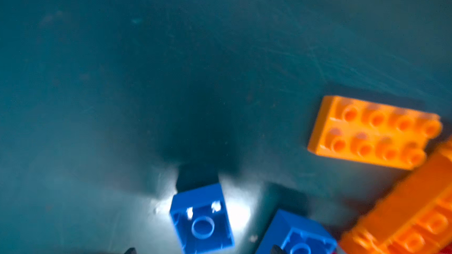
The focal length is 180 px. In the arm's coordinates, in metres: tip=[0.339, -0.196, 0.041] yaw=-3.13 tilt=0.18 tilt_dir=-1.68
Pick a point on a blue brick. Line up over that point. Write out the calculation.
Blue brick: at (203, 231)
Spot straight below the gripper: (200, 235)
Gap right in the picture: about 0.001 m
Gap up in the picture: about 0.001 m
Picture right, in the arm's axes = (cos(yaw), sin(yaw)) = (cos(-3.13), sin(-3.13)) = (-1.000, -0.012)
Picture up, in the arm's axes = (-sin(yaw), cos(yaw)) = (0.012, -1.000)
Move = gap right * picture right + gap up * picture up = 0.001 * (-1.000, -0.012) + 0.001 * (0.012, -1.000) = (-0.001, -0.001) m
New position = tip + move = (0.339, -0.196) + (-0.001, -0.001) = (0.338, -0.197) m
Length of the move = sqrt((-0.001)^2 + (-0.001)^2) = 0.001 m
Lined up before the move (within 0.02 m)? 0.001 < 0.02, so yes
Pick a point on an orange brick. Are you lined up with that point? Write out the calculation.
Orange brick: at (364, 132)
Spot straight below the gripper: (200, 235)
Gap right in the picture: about 0.096 m
Gap up in the picture: about 0.056 m
Picture right, in the arm's axes = (cos(yaw), sin(yaw)) = (cos(-3.13), sin(-3.13)) = (-1.000, -0.012)
Picture up, in the arm's axes = (-sin(yaw), cos(yaw)) = (0.012, -1.000)
Move = gap right * picture right + gap up * picture up = 0.096 * (-1.000, -0.012) + 0.056 * (0.012, -1.000) = (-0.095, -0.057) m
New position = tip + move = (0.339, -0.196) + (-0.095, -0.057) = (0.244, -0.253) m
Length of the move = sqrt((-0.095)^2 + (-0.057)^2) = 0.111 m
Lined up (within 0.02 m)? 0.111 >= 0.02, so no
